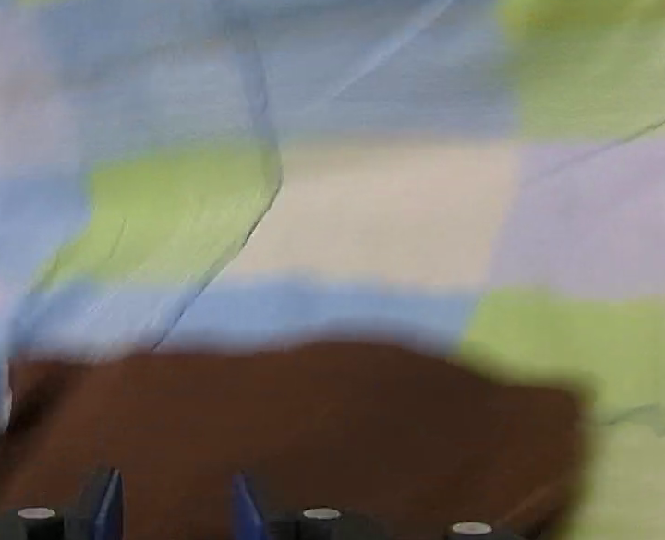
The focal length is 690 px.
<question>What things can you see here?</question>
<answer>Brown fabric, a checked pastel cloth, gripper parts</answer>
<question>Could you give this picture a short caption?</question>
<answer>A robot gripper hovers over dark brown fabric lying on a pastel patchwork-patterned cloth.</answer>
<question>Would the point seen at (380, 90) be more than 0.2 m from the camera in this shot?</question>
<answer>yes</answer>
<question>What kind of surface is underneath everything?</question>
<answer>It is a wrinkled cloth with blocks of blue, green, cream and lilac.</answer>
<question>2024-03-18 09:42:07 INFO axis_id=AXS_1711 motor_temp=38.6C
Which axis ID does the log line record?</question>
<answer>AXS_1711</answer>
